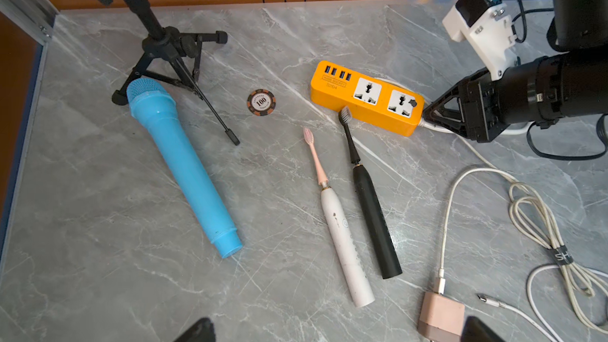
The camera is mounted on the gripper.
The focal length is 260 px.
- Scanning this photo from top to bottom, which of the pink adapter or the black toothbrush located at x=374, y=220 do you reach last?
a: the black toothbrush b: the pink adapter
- b
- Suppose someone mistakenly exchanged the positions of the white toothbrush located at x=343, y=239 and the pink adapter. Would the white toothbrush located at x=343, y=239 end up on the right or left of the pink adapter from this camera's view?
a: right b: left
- a
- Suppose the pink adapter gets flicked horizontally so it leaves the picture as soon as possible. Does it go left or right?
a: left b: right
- b
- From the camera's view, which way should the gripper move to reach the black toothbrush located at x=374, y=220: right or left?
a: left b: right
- b
